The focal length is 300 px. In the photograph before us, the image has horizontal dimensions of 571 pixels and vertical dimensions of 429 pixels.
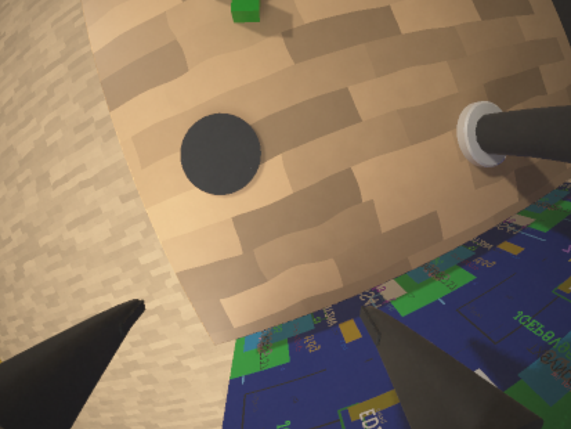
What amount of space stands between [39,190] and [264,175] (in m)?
1.178

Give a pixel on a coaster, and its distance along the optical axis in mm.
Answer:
(220,154), 333 mm

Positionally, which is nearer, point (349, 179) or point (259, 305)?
point (349, 179)

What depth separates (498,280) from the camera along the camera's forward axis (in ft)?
1.174

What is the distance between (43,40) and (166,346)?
1426 mm

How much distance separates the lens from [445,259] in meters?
0.482

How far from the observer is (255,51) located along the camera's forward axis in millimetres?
316

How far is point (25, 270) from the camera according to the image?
40.24 inches

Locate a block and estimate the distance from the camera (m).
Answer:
(245, 4), 0.276 m

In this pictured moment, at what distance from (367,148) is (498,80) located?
0.800 ft

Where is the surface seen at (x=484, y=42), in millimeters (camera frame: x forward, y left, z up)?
(323, -291, 249)

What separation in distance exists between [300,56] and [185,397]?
142.4 centimetres

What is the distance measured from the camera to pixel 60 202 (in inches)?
38.61

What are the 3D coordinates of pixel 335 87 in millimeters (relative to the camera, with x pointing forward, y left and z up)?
(329, -59, 148)

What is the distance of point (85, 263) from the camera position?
103.2cm

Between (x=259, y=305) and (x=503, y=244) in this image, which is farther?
(x=503, y=244)

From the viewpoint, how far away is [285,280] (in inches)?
14.52

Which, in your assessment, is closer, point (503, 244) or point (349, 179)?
point (349, 179)

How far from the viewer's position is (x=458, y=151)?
351 mm
